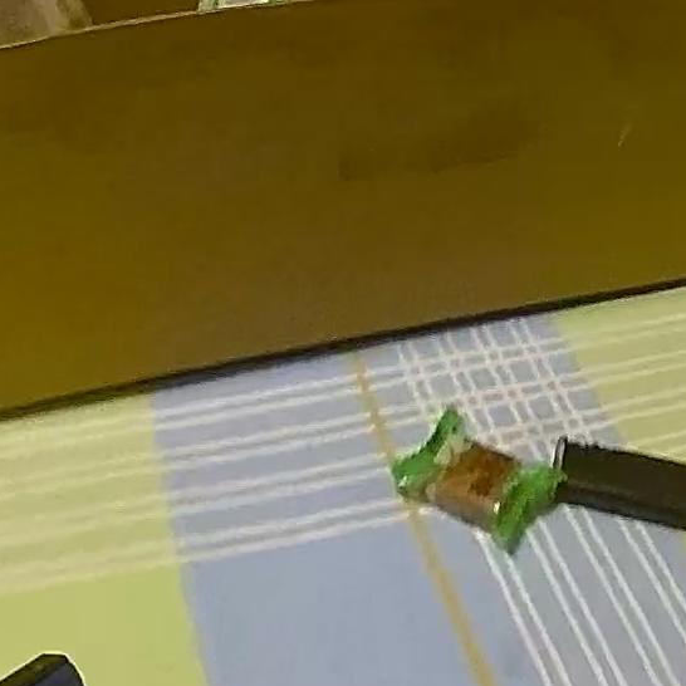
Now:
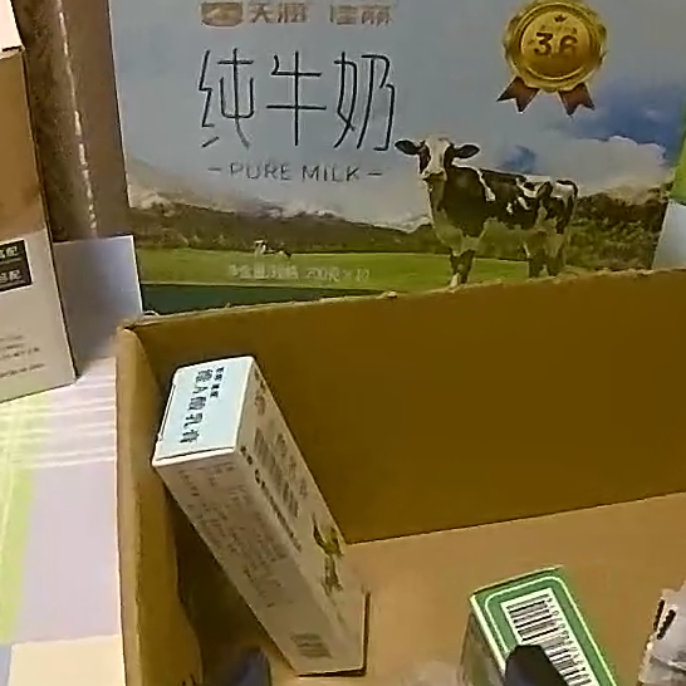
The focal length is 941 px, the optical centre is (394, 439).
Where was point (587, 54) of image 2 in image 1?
out of view
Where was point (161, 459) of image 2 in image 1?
out of view
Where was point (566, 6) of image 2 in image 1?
out of view
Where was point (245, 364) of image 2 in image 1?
out of view
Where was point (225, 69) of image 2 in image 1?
out of view
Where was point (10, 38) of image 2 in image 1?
out of view
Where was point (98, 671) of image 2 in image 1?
out of view
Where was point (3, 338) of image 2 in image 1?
out of view
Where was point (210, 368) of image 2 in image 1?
out of view
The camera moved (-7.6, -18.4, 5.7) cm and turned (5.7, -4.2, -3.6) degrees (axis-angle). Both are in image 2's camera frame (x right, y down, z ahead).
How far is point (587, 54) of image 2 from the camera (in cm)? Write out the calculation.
Same point in image 1: out of view, so can't triangulate
Depth by eye ≈ 38.9 cm
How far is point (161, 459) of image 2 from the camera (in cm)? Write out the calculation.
Same point in image 1: out of view, so can't triangulate
Depth by eye ≈ 25.8 cm
